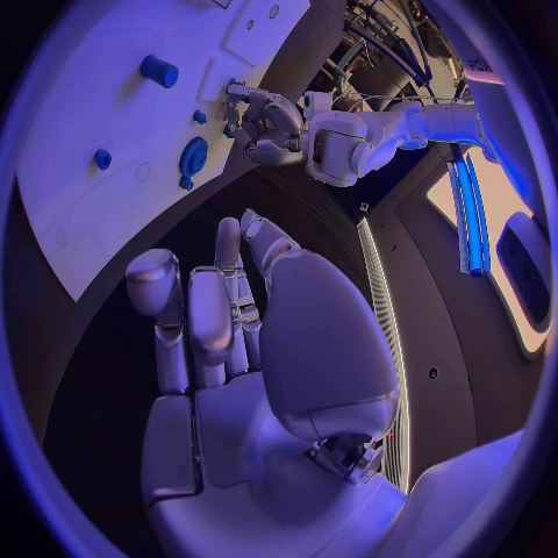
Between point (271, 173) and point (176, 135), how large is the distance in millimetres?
1555

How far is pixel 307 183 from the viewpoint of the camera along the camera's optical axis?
2.044 m

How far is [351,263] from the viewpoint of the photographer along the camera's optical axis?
1776mm

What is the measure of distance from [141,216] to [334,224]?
209.7 centimetres

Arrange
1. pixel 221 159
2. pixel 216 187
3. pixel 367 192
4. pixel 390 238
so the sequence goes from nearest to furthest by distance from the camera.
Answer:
pixel 221 159
pixel 216 187
pixel 390 238
pixel 367 192

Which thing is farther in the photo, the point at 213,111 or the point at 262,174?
the point at 262,174

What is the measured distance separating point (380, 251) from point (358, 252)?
0.335m

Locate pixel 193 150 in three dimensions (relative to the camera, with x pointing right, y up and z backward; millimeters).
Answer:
(-130, 165, -199)

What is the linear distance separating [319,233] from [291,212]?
369mm

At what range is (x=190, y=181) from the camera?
9.44 inches

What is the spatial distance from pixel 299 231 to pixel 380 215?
1.970 meters

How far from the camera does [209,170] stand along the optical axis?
0.314 m

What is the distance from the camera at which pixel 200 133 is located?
0.200 m

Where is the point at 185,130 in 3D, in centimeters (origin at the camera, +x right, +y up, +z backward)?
(-12.9, 17.3, -16.7)

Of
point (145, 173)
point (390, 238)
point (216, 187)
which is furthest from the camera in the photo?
point (390, 238)

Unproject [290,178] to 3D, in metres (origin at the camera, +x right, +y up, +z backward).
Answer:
(0.189, 0.982, -1.757)

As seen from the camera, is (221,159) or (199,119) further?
(221,159)

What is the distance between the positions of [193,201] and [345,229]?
2.281 metres

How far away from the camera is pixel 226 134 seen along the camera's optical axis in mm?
258

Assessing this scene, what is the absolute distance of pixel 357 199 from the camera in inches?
101.96

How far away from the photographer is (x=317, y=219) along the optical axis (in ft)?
5.600

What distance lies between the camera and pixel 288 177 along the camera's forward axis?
1753 mm

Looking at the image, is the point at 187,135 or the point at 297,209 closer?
the point at 187,135
